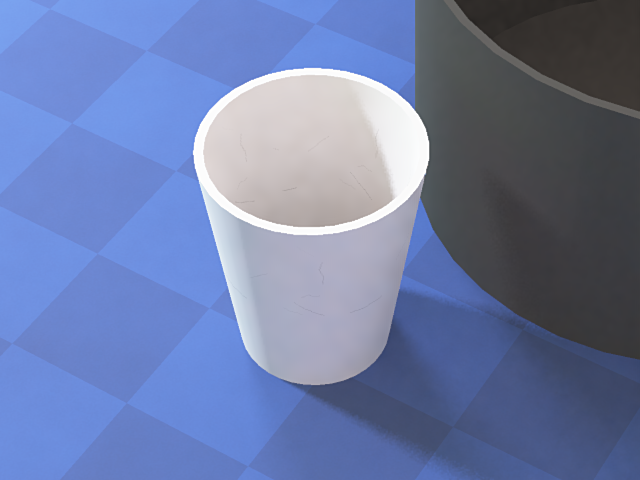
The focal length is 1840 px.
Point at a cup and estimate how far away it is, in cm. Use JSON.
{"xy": [312, 179], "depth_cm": 63.6}
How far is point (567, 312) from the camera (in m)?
0.634
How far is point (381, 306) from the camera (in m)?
0.610
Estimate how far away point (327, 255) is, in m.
0.569
